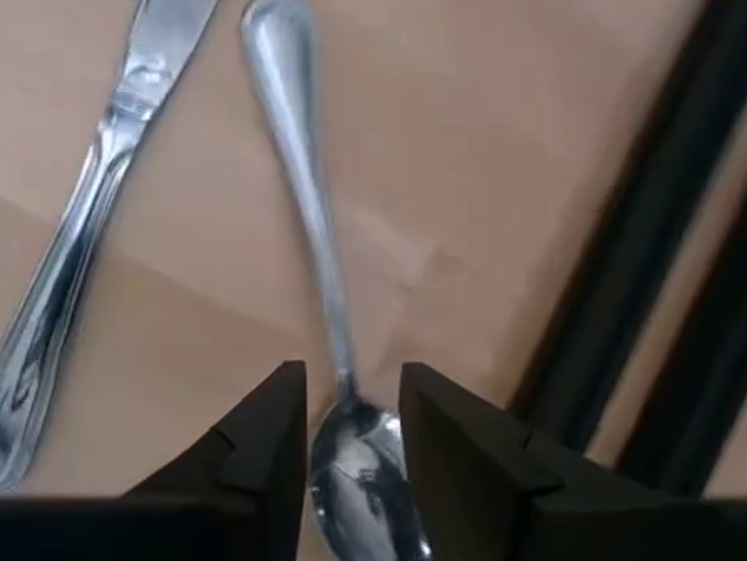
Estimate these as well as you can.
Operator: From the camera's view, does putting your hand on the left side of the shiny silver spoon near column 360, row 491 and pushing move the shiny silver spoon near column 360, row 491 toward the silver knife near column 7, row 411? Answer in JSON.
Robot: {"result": "no"}
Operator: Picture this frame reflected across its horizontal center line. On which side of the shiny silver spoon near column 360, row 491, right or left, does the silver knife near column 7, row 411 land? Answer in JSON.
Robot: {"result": "left"}
